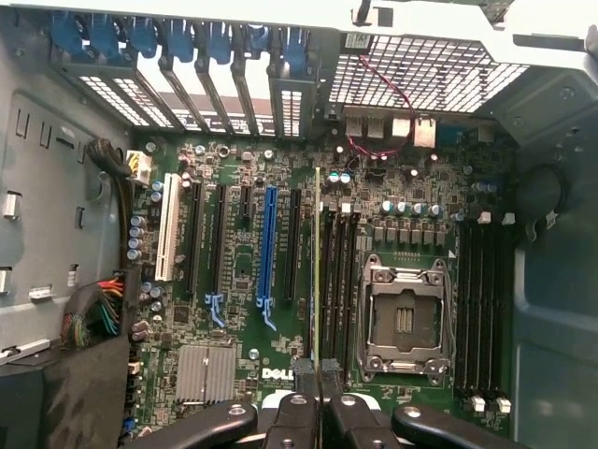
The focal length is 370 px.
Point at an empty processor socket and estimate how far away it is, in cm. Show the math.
Location: (406, 317)
Edge pixels: (402, 372), (407, 268)
Span in the image = √((407 − 402)² + (372 − 268)²) = 104 px
Actual span ≈ 8.4 cm
Distance = focal length × actual span ÷ span in the image = 370 × 8.4 ÷ 104 = 29.9 cm
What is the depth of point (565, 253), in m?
0.26
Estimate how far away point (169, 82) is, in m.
0.22
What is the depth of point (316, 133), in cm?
31.6
